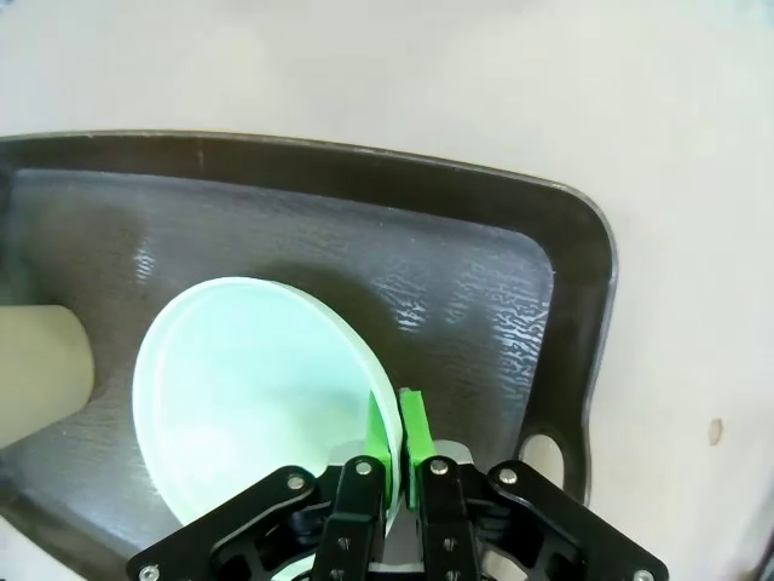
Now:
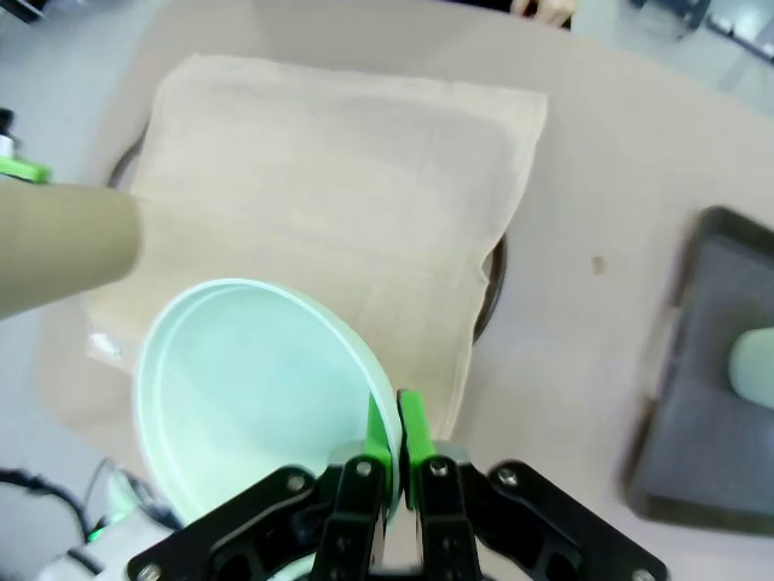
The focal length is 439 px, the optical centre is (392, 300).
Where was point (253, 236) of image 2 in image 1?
[135, 426]
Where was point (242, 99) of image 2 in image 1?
[74, 172]
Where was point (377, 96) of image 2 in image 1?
[297, 137]
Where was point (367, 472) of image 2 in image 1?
on the gripper
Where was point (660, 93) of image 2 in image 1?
out of view
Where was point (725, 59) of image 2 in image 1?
out of view
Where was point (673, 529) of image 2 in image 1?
out of view
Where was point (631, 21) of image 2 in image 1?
out of view
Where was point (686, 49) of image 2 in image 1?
out of view
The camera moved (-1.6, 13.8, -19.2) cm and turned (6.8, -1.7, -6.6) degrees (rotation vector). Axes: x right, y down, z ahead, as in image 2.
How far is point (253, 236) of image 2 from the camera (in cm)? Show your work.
In image 1: (135, 426)
Lens distortion: too large to triangulate
Depth by eye ≈ 39.7 cm
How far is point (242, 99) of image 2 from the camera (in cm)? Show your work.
In image 1: (74, 172)
Lens distortion: too large to triangulate
Depth by eye ≈ 40.9 cm
